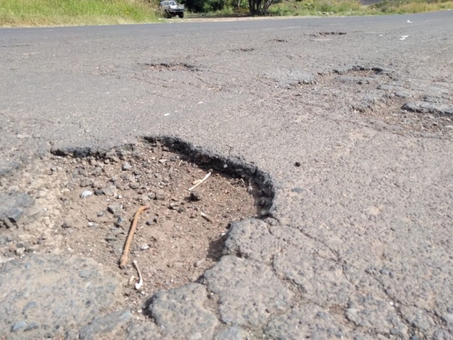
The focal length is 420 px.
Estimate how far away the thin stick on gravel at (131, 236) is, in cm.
201.6
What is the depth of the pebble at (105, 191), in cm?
248.8
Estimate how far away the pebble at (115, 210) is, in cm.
231.2
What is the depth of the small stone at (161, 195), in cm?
244.7
